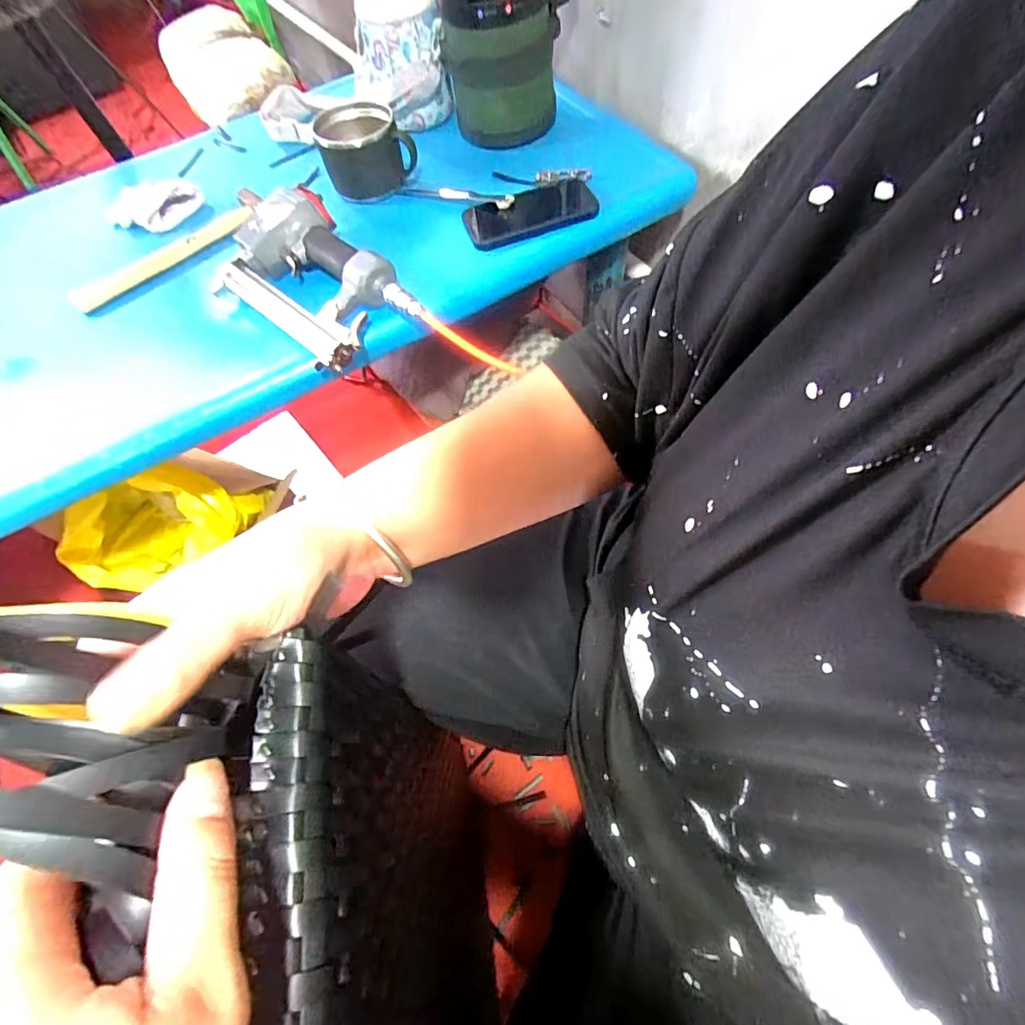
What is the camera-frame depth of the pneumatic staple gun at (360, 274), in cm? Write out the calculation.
Opposite edges: (275, 191), (416, 318)
Actual size across the line of sight ~ 22.0 cm
Size in the image = sqrt((416 - 275)**2 + (318 - 191)**2) = 190 px
Focal length ~ 500 px
Depth = focal length * actual size / size in the image = 500 * 22.0 / 190 = 57.9 cm
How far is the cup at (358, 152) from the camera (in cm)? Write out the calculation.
Opposite edges: (346, 103), (386, 197)
Actual size across the line of sight ~ 14.0 cm
Size in the image = sqrt((386 - 346)**2 + (197 - 103)**2) = 102 px
Depth = focal length * actual size / size in the image = 500 * 14.0 / 102 = 68.6 cm
